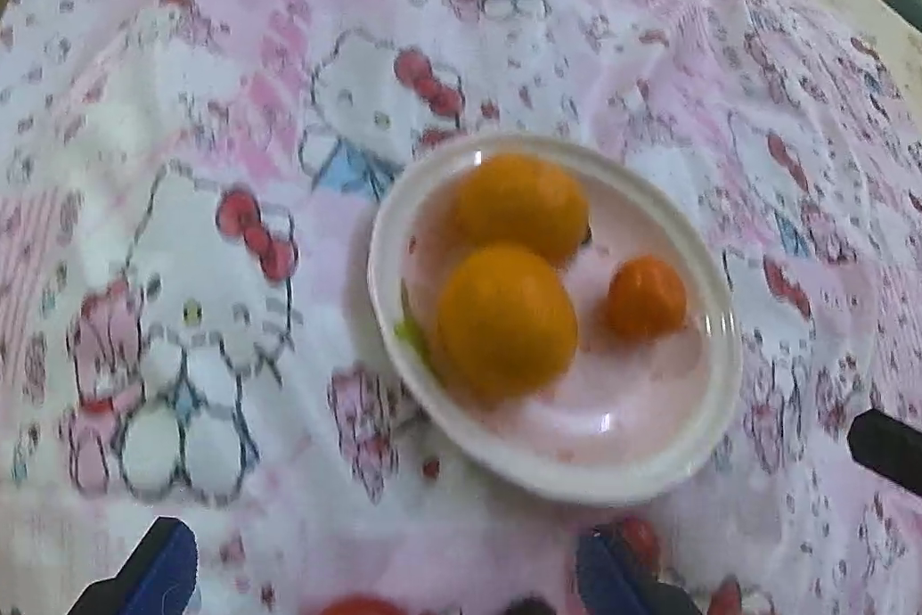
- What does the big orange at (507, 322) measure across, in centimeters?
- 5.6 cm
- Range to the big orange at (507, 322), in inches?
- 7.8 in
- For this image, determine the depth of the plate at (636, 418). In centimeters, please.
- 24.9 cm
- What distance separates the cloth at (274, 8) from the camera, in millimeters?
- 278 mm
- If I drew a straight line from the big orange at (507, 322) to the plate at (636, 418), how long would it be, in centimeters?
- 10.1 cm
